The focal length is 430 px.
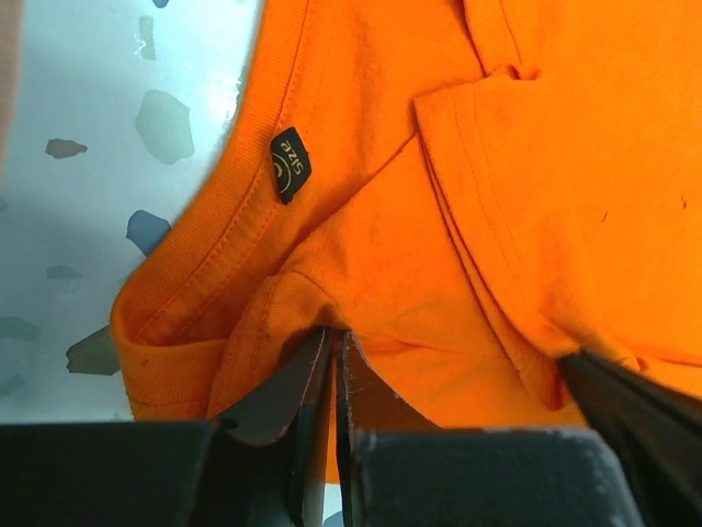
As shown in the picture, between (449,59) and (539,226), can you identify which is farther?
(539,226)

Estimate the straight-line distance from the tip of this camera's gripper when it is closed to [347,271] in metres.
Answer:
0.024

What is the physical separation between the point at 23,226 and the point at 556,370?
0.212 meters

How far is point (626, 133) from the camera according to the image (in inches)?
7.66

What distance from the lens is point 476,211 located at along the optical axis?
0.531 feet

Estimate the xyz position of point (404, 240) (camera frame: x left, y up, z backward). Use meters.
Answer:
(-0.017, 0.009, -0.154)

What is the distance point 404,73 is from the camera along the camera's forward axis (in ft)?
0.458

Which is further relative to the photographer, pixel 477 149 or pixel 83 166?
pixel 477 149

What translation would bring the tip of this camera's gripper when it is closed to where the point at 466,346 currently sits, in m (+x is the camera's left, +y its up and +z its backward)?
(-0.054, -0.009, -0.031)

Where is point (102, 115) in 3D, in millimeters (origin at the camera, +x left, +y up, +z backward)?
(68, 40, -113)

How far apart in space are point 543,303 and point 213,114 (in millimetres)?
153

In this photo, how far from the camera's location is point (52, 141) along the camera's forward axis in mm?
110

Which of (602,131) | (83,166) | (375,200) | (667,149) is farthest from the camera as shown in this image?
(667,149)

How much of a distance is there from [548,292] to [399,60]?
4.61 inches

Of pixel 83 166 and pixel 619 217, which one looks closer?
pixel 83 166

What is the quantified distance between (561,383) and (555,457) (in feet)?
0.638

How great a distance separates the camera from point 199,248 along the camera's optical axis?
0.128 meters

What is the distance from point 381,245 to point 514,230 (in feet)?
0.196

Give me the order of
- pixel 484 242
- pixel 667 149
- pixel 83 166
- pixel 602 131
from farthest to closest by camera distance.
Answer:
pixel 667 149 → pixel 602 131 → pixel 484 242 → pixel 83 166

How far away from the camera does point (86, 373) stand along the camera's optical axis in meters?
0.128

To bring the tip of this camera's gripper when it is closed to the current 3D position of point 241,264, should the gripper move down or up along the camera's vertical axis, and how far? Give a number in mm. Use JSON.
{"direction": "up", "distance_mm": 25}

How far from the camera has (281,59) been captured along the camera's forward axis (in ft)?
0.407

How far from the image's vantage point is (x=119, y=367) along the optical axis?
132 millimetres

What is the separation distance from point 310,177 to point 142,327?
68mm

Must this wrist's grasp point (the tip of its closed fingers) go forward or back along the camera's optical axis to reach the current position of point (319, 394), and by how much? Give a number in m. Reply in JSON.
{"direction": "back", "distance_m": 0.055}

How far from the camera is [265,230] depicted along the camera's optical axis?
0.133m

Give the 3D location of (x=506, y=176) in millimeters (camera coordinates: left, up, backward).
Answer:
(-57, 35, -163)
